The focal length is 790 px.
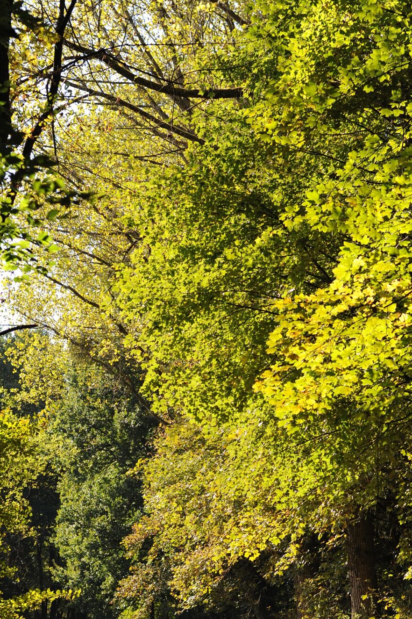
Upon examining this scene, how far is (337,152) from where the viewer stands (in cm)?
1145

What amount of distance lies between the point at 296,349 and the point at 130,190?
7317mm

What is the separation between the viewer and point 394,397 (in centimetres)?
1020

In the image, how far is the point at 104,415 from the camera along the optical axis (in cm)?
4385

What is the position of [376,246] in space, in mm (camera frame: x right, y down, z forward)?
(1777, -646, 8315)

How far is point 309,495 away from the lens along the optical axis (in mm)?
12846

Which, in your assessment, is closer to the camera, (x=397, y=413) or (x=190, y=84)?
(x=397, y=413)

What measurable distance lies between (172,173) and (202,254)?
4.72 ft

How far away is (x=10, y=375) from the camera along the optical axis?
2736 inches

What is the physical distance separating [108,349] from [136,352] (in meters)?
7.69

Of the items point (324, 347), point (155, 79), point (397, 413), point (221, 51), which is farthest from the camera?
point (155, 79)

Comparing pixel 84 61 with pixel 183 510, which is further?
pixel 183 510

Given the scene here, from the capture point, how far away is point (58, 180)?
185 inches

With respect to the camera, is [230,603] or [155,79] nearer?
[155,79]

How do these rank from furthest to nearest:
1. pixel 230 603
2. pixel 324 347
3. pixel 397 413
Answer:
pixel 230 603 → pixel 397 413 → pixel 324 347

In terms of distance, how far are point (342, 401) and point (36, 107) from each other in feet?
22.0

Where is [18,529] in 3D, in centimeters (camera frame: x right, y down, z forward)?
(-284, 333, 1182)

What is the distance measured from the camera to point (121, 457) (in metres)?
42.1

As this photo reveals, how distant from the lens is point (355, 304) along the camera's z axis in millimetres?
8080

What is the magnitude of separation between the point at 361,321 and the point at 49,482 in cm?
4910

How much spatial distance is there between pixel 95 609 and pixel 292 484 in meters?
28.4

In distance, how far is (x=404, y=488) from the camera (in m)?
14.3

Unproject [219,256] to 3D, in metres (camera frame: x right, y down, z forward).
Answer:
(0.21, -0.80, 12.27)
